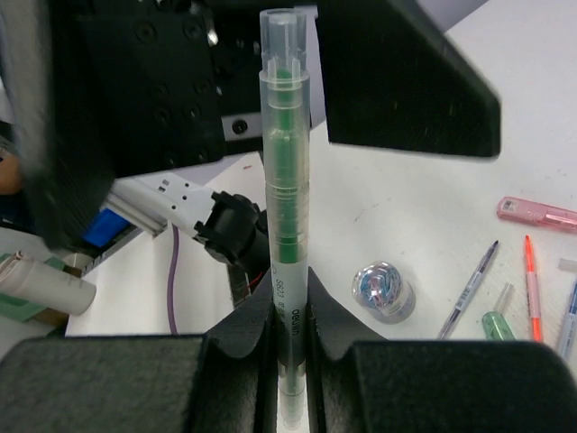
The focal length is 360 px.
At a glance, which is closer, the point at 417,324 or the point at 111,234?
the point at 417,324

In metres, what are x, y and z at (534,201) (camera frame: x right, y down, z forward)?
(0.272, -0.023, 0.400)

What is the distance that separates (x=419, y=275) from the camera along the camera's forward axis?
429 mm

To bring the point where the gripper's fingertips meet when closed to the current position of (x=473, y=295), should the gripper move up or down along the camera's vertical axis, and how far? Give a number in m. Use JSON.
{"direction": "down", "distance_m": 0.062}

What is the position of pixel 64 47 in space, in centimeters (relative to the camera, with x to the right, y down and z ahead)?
(-5.5, -4.1, 8.3)

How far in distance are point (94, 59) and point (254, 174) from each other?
61.7cm

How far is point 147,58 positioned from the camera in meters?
0.115

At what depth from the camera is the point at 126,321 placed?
0.706 meters

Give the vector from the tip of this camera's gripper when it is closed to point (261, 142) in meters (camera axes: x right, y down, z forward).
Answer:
(-0.013, -0.050, -0.005)

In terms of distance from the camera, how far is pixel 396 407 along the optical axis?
30 millimetres

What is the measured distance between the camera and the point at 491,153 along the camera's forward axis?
0.070m

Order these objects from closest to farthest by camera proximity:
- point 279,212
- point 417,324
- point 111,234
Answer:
point 279,212, point 417,324, point 111,234

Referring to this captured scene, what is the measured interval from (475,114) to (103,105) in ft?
0.354

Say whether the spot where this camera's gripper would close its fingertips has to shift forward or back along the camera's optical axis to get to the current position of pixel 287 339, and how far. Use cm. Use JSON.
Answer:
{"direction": "back", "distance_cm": 4.2}

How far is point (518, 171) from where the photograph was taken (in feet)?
1.403

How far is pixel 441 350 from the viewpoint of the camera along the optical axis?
0.108 ft

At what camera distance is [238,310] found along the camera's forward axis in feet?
0.313

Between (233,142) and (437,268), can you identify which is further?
(437,268)

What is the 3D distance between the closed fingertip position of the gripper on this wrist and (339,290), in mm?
346

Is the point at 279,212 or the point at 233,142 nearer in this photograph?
the point at 279,212

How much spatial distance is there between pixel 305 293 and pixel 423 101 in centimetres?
6.0

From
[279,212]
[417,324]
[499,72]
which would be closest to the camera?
[279,212]

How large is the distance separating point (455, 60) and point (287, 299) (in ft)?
0.238

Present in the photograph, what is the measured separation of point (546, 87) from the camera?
46.7cm

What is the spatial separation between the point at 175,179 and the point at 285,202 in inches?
15.95

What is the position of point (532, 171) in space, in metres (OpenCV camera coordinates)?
(0.283, -0.060, 0.418)

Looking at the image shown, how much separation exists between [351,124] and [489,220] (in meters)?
0.370
